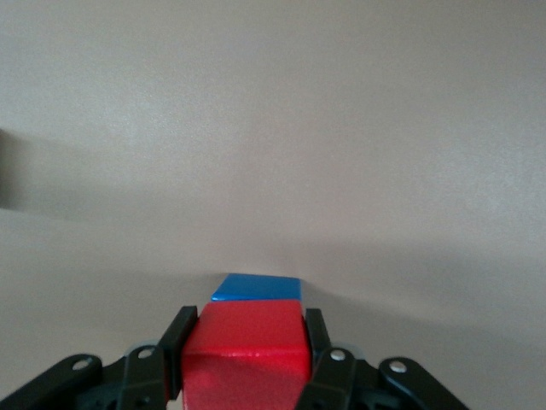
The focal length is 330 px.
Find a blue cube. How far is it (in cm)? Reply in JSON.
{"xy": [257, 288], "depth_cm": 20.7}
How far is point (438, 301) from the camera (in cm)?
22.5
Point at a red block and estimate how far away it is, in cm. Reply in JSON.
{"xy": [246, 352], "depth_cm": 12.9}
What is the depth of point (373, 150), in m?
0.22
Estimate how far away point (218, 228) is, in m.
0.23
